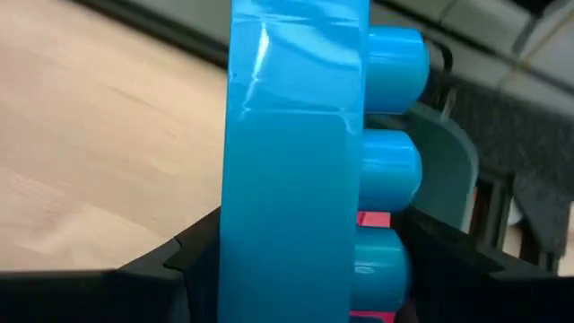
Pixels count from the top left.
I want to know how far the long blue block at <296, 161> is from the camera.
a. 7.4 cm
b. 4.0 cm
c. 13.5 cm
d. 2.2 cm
a. 7.4 cm
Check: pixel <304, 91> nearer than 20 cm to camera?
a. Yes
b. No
a. Yes
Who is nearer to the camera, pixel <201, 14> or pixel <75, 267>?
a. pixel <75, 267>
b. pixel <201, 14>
a. pixel <75, 267>
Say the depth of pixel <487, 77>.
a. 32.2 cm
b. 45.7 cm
a. 32.2 cm
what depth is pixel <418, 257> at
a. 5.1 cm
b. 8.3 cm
b. 8.3 cm
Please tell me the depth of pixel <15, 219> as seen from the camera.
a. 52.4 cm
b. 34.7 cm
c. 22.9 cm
c. 22.9 cm
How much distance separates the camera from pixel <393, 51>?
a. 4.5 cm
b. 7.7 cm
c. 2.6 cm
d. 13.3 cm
b. 7.7 cm
